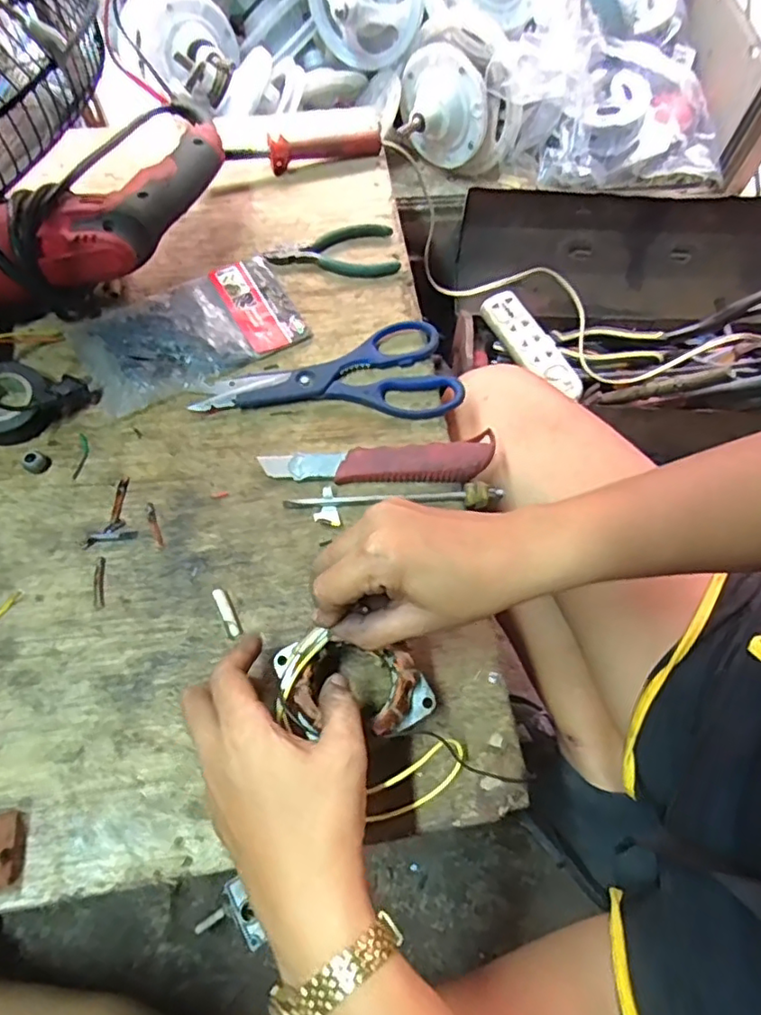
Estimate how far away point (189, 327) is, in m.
0.481
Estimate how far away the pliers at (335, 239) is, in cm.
52.6
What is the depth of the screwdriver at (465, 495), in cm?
43.4
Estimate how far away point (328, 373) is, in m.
0.463
